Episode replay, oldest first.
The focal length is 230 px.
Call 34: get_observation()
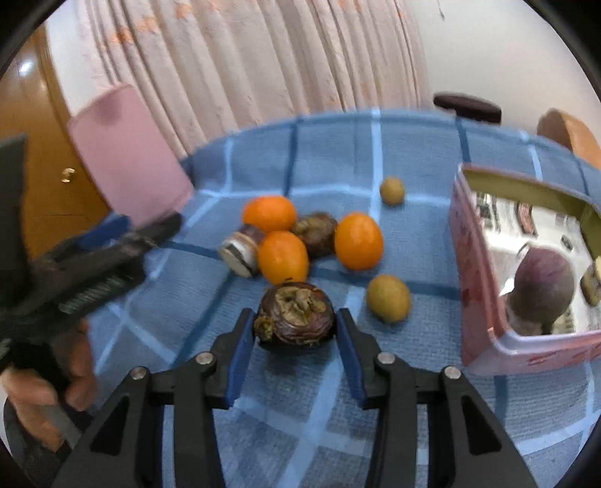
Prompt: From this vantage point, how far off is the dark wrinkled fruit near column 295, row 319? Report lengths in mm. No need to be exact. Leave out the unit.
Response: 104

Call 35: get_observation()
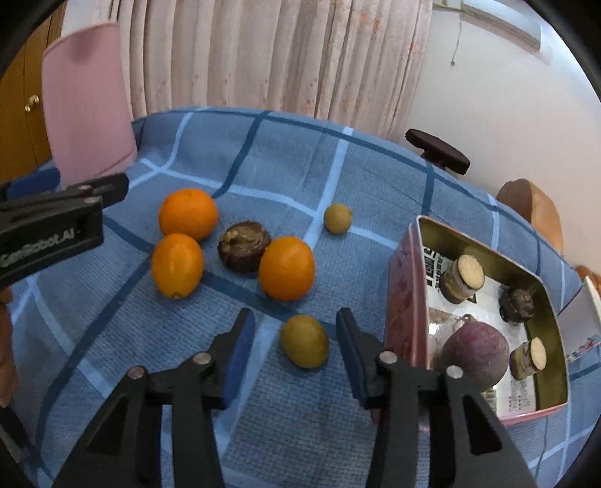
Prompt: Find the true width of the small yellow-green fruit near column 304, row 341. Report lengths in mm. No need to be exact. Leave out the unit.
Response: 27

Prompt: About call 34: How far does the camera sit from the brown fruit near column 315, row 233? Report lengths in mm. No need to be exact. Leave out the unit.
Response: 170

